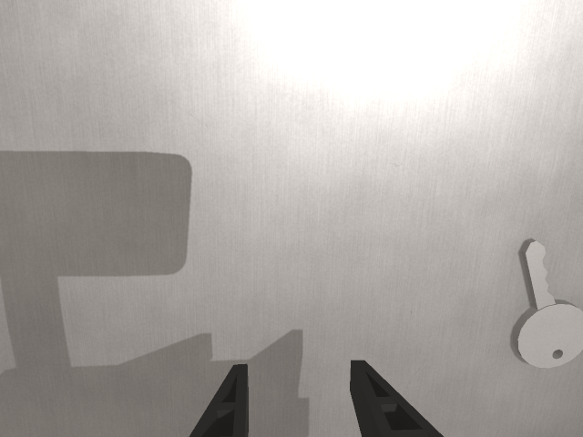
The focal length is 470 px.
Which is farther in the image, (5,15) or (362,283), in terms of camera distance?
(362,283)

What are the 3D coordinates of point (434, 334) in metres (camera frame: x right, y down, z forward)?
(0.052, 0.043, 0.176)

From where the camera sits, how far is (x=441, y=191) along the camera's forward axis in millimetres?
159

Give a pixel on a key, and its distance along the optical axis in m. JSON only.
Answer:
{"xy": [547, 319], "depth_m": 0.174}

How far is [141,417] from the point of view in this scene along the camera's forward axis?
17.4 centimetres

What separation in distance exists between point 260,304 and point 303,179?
1.84 inches

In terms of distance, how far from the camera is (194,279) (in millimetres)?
159

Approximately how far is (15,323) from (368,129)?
0.136 metres

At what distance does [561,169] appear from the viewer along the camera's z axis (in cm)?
16.1

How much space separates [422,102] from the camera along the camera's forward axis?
14.9 cm

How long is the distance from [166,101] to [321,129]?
0.158ft

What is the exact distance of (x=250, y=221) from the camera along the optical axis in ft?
0.509

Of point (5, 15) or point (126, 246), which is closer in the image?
point (5, 15)

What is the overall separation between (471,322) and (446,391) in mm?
30

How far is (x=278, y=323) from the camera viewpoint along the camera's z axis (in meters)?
0.168

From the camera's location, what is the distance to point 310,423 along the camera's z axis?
183 mm

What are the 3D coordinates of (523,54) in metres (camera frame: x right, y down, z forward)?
(0.070, -0.050, 0.148)
